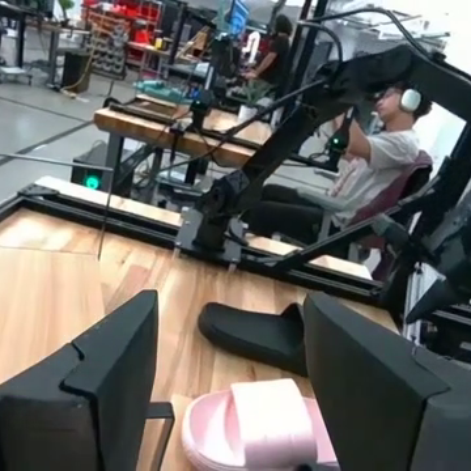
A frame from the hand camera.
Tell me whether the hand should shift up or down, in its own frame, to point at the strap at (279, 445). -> down
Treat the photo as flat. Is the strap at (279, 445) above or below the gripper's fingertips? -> below
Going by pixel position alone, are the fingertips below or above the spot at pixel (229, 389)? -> above
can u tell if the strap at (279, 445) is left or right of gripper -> right
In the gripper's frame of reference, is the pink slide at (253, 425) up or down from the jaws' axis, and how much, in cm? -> down: 25.9cm
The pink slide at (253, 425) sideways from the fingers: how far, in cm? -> right: 4.2cm
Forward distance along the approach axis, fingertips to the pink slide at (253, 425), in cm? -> approximately 23.2cm
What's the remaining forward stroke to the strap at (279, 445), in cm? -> approximately 21.5cm
